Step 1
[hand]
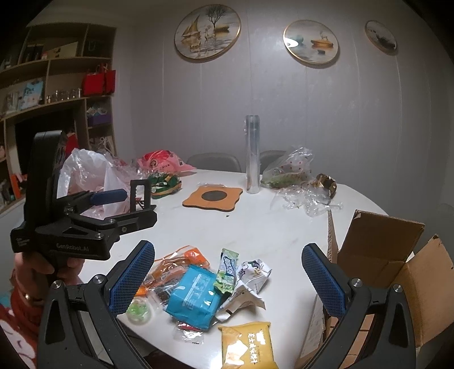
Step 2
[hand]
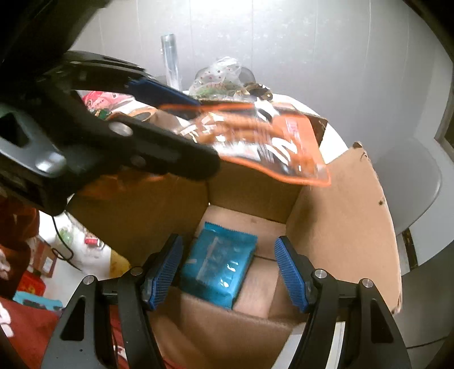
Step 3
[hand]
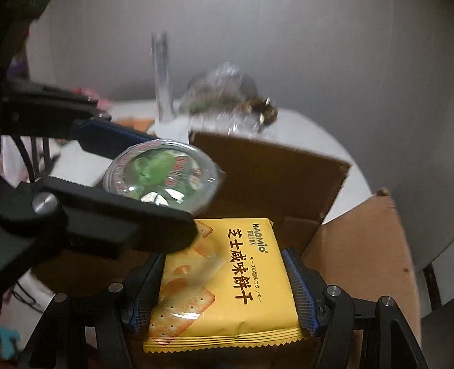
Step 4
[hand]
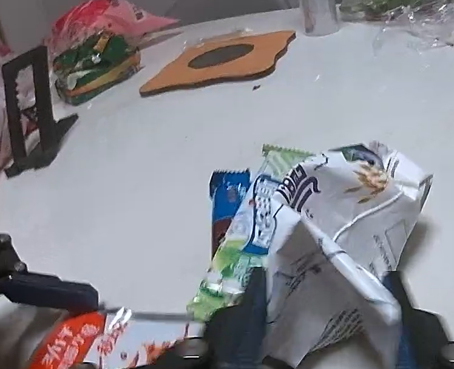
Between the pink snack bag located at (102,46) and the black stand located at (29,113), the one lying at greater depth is the pink snack bag.
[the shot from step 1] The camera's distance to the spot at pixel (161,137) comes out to 1.514 m.
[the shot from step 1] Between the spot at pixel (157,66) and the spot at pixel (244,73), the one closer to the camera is the spot at pixel (244,73).
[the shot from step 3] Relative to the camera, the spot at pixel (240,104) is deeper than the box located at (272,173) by 0.426 m.
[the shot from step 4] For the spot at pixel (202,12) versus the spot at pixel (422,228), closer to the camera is the spot at pixel (422,228).
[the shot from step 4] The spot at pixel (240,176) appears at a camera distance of 0.227 m.
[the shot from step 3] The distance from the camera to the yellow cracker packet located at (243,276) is 0.096 m.
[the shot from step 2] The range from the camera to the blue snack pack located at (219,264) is 0.193 m.
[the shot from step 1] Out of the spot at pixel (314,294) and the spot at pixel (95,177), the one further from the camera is the spot at pixel (95,177).
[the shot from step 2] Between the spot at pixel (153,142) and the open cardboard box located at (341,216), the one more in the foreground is the spot at pixel (153,142).
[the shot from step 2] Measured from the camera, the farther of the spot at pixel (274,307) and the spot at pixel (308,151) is the spot at pixel (274,307).
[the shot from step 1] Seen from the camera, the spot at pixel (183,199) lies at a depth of 0.647 m.
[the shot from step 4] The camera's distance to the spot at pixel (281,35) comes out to 0.516 m.
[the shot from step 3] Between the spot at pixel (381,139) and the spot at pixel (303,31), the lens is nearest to the spot at pixel (303,31).
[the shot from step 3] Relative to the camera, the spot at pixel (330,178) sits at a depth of 0.144 m.
